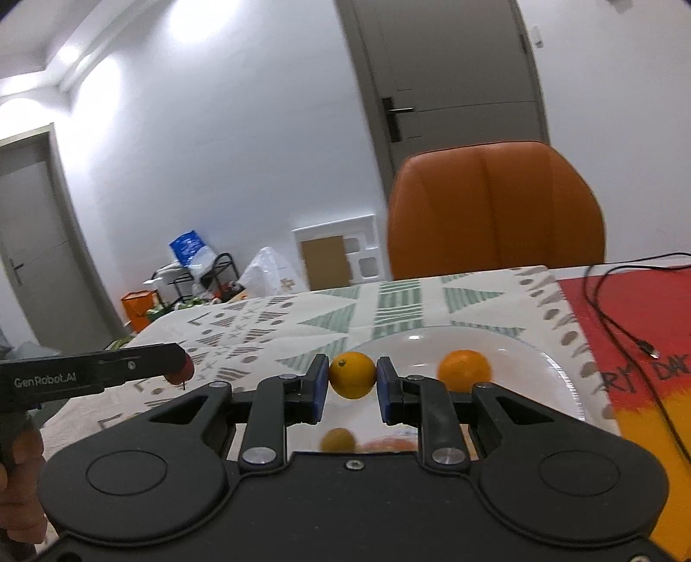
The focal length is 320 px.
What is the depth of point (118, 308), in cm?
227.6
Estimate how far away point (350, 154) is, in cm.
152.8
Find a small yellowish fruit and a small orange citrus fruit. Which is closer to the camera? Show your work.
Small yellowish fruit: pixel (338, 440), depth: about 20.6 cm
Small orange citrus fruit: pixel (352, 374), depth: about 12.2 cm
Compare the depths: 12.2 < 20.6
Closer: small orange citrus fruit
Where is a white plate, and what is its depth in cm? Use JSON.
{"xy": [557, 368], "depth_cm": 19.4}
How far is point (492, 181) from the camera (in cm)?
62.3
